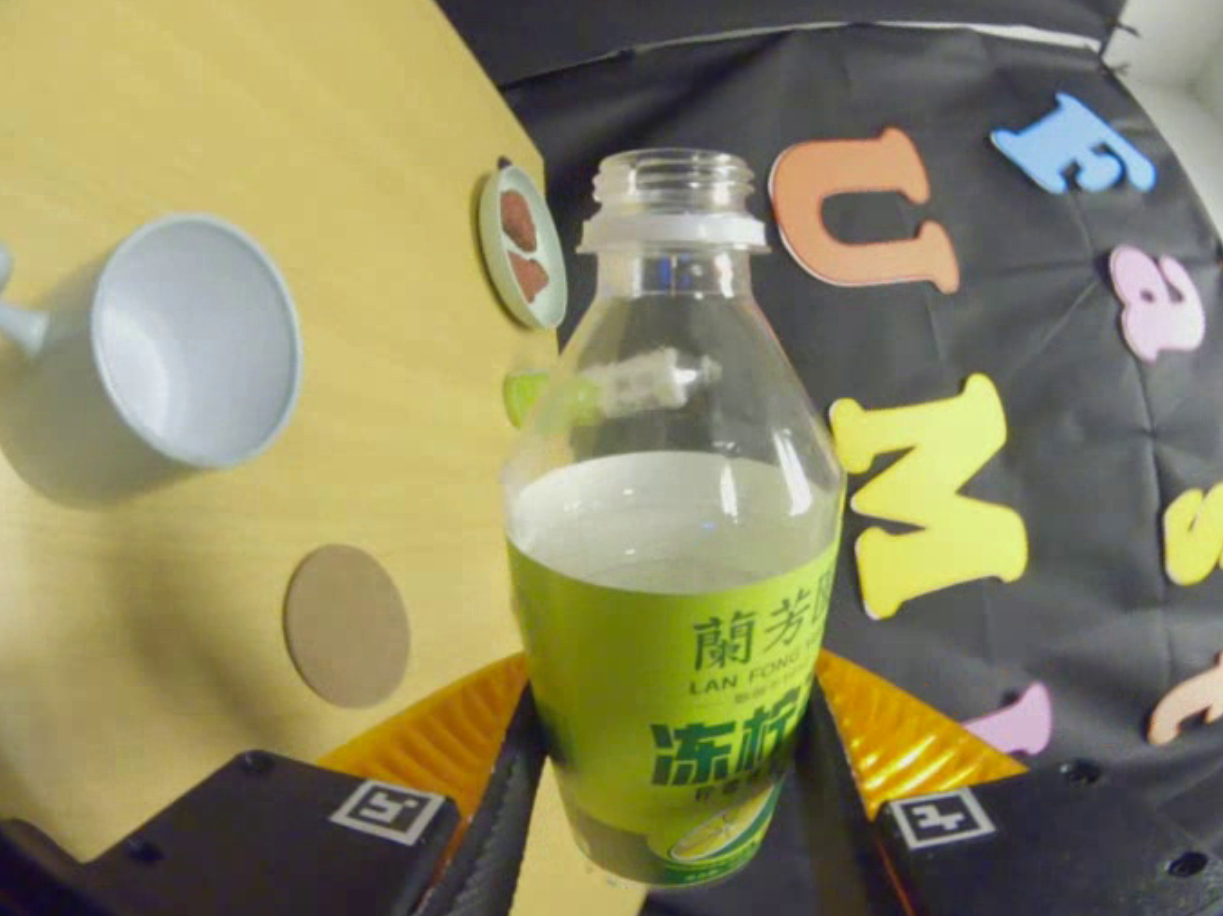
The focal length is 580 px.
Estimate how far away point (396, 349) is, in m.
0.418
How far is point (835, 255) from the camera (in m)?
0.793
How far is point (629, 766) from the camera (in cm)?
9.6
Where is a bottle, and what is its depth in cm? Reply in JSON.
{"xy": [676, 481], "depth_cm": 8.8}
